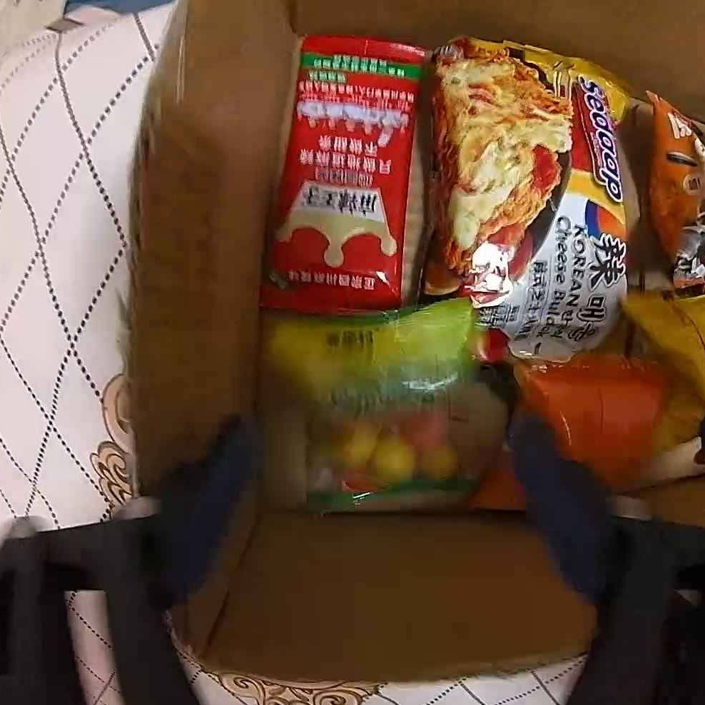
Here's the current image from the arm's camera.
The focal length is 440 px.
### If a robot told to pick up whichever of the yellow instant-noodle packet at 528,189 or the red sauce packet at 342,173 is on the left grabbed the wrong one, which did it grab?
the yellow instant-noodle packet

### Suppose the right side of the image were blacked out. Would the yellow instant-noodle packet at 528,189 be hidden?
yes

